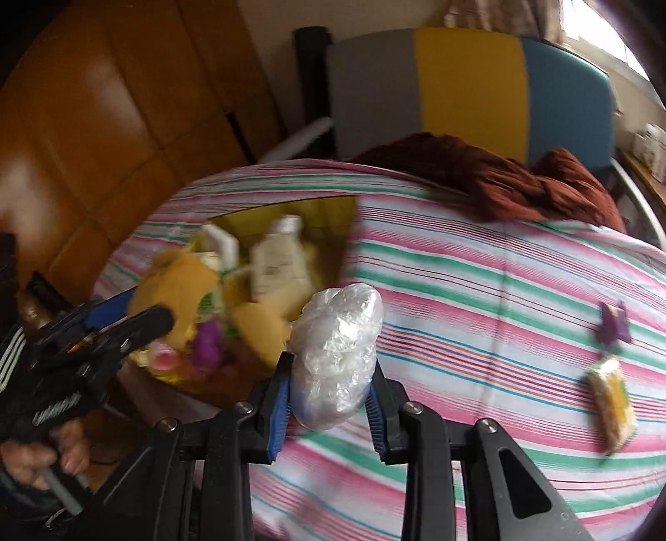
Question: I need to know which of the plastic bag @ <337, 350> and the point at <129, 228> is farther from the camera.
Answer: the point at <129, 228>

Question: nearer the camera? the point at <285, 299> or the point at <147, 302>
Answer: the point at <147, 302>

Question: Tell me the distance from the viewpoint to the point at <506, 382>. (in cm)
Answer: 17.9 cm

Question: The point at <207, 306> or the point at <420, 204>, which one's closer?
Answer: the point at <207, 306>

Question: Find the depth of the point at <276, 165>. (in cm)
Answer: 61.0 cm

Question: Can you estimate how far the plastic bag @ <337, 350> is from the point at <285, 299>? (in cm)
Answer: 15.9 cm

